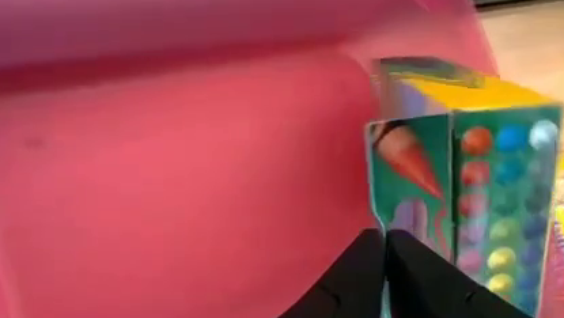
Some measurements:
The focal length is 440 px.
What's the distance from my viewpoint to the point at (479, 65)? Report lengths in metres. Its depth is about 0.168 m.
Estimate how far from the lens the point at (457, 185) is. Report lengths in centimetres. Depth: 9.9 cm.
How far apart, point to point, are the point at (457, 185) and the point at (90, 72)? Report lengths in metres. 0.136 m
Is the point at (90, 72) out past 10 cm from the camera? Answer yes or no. Yes
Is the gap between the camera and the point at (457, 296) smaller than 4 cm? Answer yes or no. No
